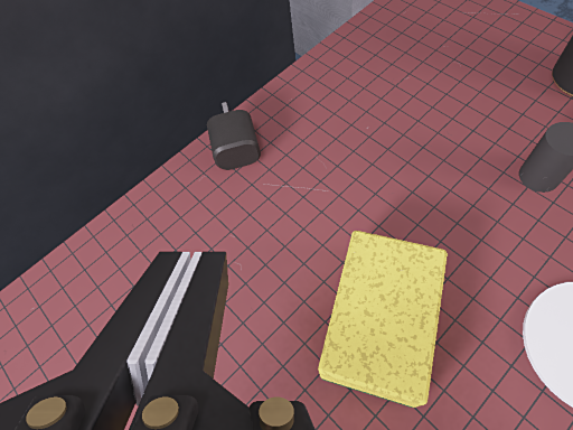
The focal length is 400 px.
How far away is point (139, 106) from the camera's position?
0.63 metres

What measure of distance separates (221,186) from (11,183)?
15.17 inches

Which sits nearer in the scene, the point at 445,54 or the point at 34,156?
the point at 445,54

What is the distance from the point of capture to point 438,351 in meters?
0.27

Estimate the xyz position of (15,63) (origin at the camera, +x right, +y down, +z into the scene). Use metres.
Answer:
(-0.319, -0.178, 0.470)

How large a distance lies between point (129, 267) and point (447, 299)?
24.5 centimetres

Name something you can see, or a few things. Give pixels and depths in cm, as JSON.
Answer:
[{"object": "cylinder", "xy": [550, 159], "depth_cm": 28.6}, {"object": "sponge", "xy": [385, 319], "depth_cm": 24.7}, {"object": "plug", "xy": [233, 139], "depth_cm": 33.2}]

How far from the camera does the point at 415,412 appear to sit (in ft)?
0.83

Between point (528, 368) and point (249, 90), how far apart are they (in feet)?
2.21

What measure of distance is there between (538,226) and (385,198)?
0.12m

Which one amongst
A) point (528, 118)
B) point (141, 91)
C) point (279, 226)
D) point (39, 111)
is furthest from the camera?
point (141, 91)

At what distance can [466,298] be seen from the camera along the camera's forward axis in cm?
28.3

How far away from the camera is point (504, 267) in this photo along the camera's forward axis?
0.954 feet

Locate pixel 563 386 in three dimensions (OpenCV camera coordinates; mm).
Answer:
(171, 106, 248)

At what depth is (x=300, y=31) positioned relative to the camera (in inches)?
65.55

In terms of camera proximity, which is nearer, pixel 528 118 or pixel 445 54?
pixel 528 118

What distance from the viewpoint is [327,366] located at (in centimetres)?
23.7

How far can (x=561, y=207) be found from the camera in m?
0.31
